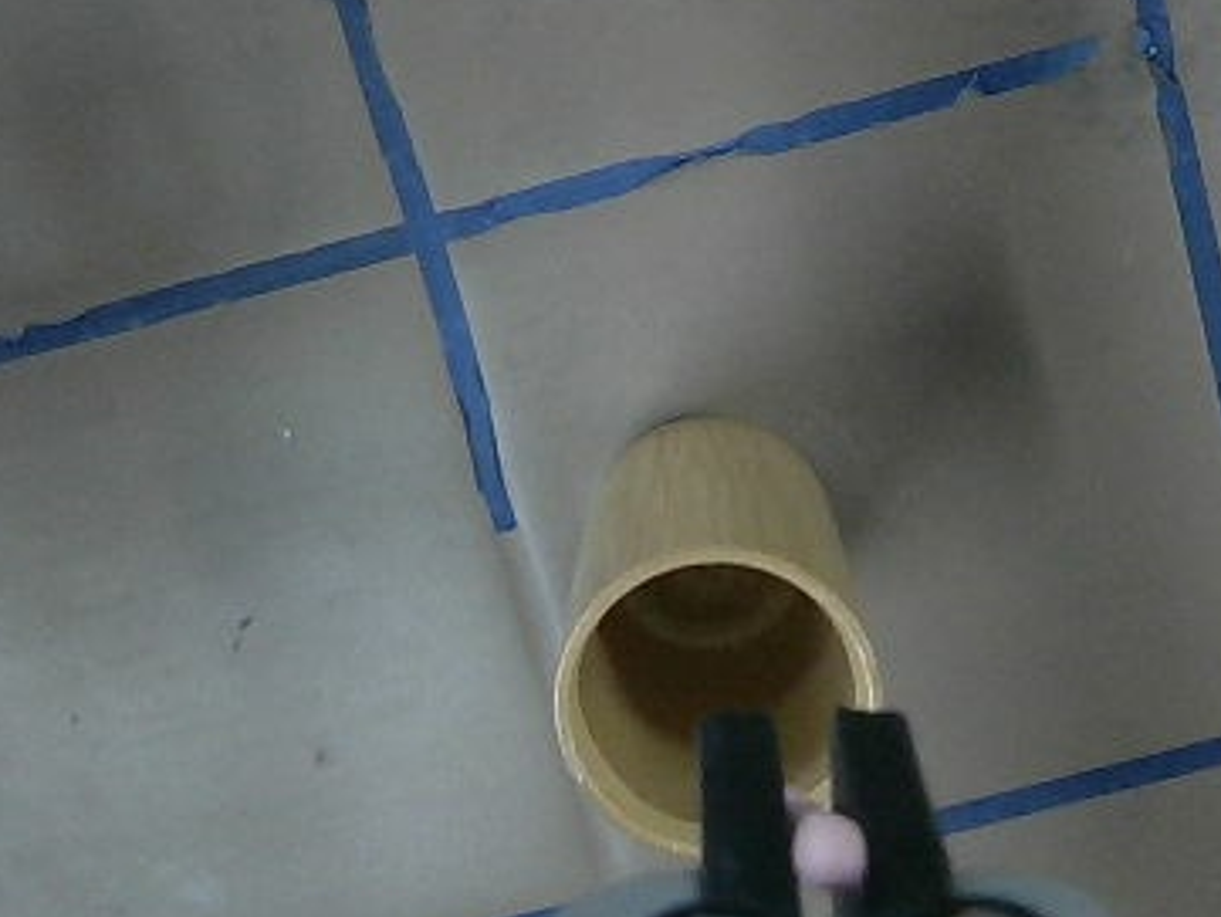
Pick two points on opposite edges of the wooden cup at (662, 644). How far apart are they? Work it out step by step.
Physical span ≈ 7.6 cm
Endpoints: (555, 676), (851, 590)
Apparent span = √((851 − 555)² + (676 − 590)²) = 308 px
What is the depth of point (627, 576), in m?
0.379
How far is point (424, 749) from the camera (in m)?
0.520
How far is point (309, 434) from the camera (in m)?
0.503
